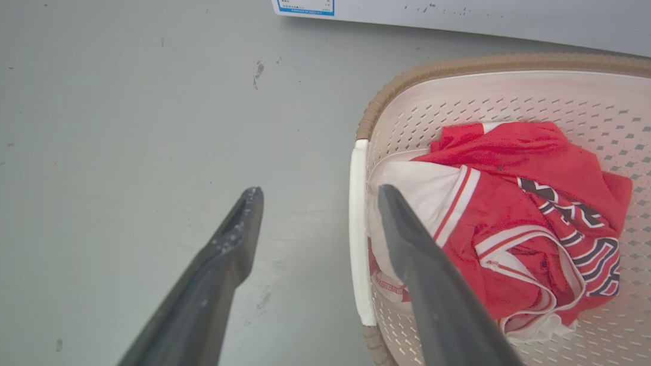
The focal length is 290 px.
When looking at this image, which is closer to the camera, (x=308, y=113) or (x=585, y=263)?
(x=585, y=263)

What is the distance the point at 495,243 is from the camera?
0.880 feet

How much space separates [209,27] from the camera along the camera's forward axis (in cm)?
42.4

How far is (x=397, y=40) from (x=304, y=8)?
13.2 cm

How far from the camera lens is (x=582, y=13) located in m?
0.29

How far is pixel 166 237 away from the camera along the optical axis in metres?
0.36

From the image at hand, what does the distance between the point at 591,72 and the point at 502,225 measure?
144mm

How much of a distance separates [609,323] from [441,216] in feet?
0.61

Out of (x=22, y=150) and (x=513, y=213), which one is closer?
(x=513, y=213)

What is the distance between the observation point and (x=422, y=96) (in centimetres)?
23.7

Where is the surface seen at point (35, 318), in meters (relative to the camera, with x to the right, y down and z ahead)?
(-0.367, 0.173, 0.356)

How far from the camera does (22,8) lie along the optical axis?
46.6cm

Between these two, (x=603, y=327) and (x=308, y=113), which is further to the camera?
(x=308, y=113)

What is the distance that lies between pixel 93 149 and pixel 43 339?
0.25 meters

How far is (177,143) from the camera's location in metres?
0.39

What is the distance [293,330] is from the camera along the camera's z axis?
0.33m

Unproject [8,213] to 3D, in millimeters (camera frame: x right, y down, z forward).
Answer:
(-440, 43, 387)
